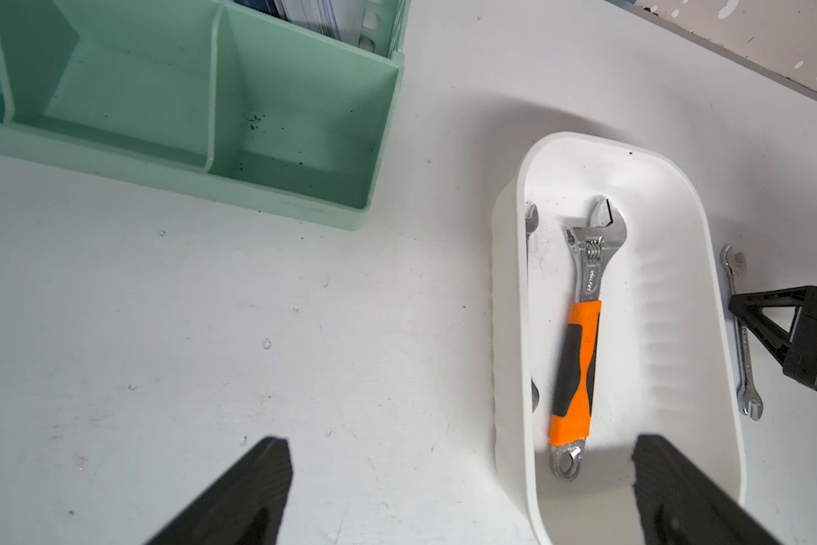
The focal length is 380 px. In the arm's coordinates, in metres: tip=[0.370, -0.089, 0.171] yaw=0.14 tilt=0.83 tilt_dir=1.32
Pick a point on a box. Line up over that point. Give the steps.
Box: pixel (590, 141)
Where the gripper would land: (365, 393)
Error right in the picture ≈ 0.135 m
Error up in the picture ≈ 0.157 m
Picture right, in the arm's axes = (cos(yaw), sin(yaw)) = (cos(0.14), sin(0.14)) = (0.990, 0.140)
Picture up, in the arm's axes = (-sin(yaw), cos(yaw)) = (-0.140, 0.990)
Move = error right × picture right + error up × picture up = 0.135 × (0.990, 0.140) + 0.157 × (-0.140, 0.990) = (0.112, 0.174) m
Goal = tip + move = (0.370, -0.089) + (0.112, 0.174) = (0.482, 0.085) m
Distance to move = √(0.112² + 0.174²) = 0.207 m
Lined up already (within 0.02 m)? 0.207 ≥ 0.02, so no
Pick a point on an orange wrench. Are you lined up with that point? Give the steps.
Orange wrench: pixel (579, 325)
Where the gripper would land: (365, 393)
Error right in the picture ≈ 0.156 m
Error up in the picture ≈ 0.041 m
Picture right, in the arm's axes = (cos(yaw), sin(yaw)) = (cos(0.14), sin(0.14)) = (0.990, 0.140)
Picture up, in the arm's axes = (-sin(yaw), cos(yaw)) = (-0.140, 0.990)
Move = error right × picture right + error up × picture up = 0.156 × (0.990, 0.140) + 0.041 × (-0.140, 0.990) = (0.149, 0.062) m
Goal = tip + move = (0.370, -0.089) + (0.149, 0.062) = (0.519, -0.027) m
Distance to move = √(0.149² + 0.062²) = 0.161 m
Lined up (within 0.02 m)? 0.161 ≥ 0.02, so no
